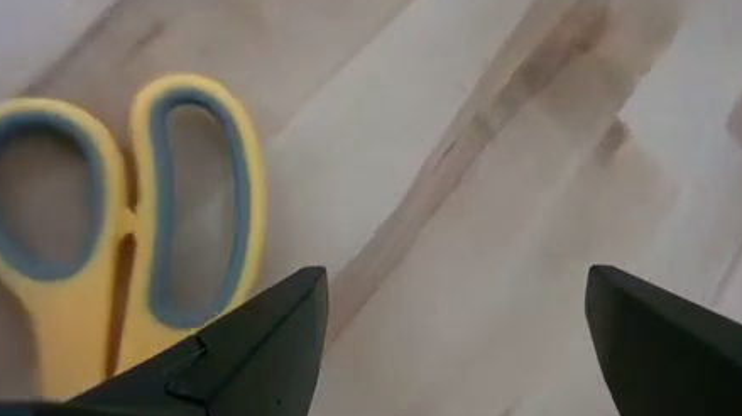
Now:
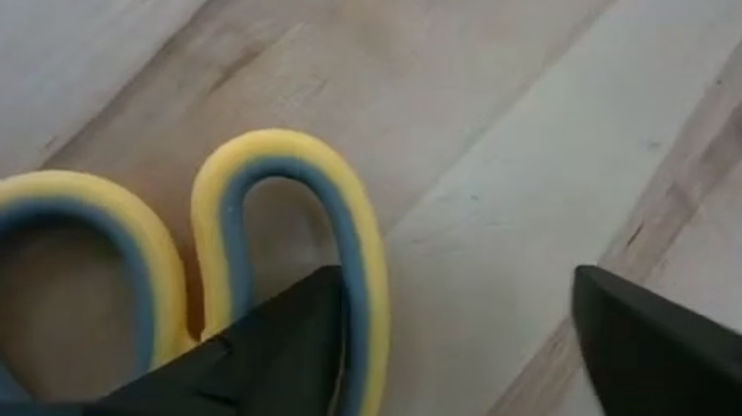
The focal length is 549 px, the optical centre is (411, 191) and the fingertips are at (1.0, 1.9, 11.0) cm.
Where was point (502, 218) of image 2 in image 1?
[347, 137]
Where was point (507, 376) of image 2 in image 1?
[362, 240]
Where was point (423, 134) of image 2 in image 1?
[286, 80]
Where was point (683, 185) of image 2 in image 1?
[484, 117]
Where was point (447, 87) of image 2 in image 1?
[301, 50]
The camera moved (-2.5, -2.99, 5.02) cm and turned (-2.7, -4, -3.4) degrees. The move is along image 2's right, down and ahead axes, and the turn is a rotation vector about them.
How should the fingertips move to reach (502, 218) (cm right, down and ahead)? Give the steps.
Match in image 1: (347, 137)
Lens distortion: small
Corrected for the turn = (347, 137) rotated by (2.7, 4, 3.4) degrees = (389, 109)
Shift in x = 389 - 502 = -113 px
Pixels from centre = 389 - 411 = -22 px
Depth = (focal length * move right - pixels from centre * move ahead) / shift = (549 * (-2.5) - (-22) * 5.02) / (-113) = (-1372.5 - (-110.44)) / (-113) = -1262.06 / (-113) = 11.2 cm
Right of the camera = (x - centre x) * depth / focal length = (502 - 411) * 11.2 / 549 = 1.9 cm
Down from the camera = (y - centre y) * depth / focal length = (218 - 191) * 11.2 / 549 = 0.6 cm
From the fingertips = (right, down, depth) - fingertips = (1.9, 0.6, 11.2) - (1.0, 1.9, 11.0) = (0.9, -1.3, 0.2) cm
Would the fingertips close on that exact spot? maybe
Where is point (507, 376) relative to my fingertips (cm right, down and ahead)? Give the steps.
Match in image 1: (362, 240)
Lens distortion: small
Corrected for the turn = (362, 240) rotated by (2.7, 4, 3.4) degrees = (398, 212)
Shift in y = 212 - 376 = -164 px
Pixels from centre = 212 - 191 = 21 px
Depth = (focal length * move down - pixels from centre * move ahead) / shift = (549 * (-2.99) - 21 * 5.02) / (-164) = (-1641.51 - 105.42) / (-164) = -1746.93 / (-164) = 10.7 cm
Right of the camera = (x - centre x) * depth / focal length = (507 - 411) * 10.7 / 549 = 1.9 cm
Down from the camera = (y - centre y) * depth / focal length = (376 - 191) * 10.7 / 549 = 3.6 cm
From the fingertips = (right, down, depth) - fingertips = (1.9, 3.6, 10.7) - (1.0, 1.9, 11.0) = (0.9, 1.7, -0.3) cm
Would the fingertips close on that exact spot? maybe
